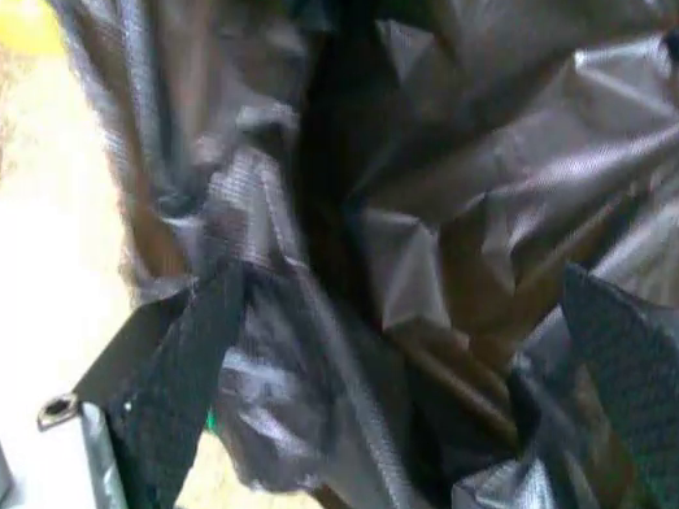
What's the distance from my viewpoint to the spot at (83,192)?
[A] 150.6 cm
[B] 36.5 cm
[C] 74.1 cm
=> B
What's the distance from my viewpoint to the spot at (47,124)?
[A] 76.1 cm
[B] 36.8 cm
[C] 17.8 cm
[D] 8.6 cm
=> B
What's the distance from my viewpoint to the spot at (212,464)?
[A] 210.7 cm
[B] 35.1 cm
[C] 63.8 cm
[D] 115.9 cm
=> B
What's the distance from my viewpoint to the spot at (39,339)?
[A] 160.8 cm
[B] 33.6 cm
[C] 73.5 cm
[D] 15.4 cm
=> B
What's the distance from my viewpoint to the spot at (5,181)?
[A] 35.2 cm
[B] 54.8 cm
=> A
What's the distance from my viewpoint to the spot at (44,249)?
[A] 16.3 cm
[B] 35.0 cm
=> B
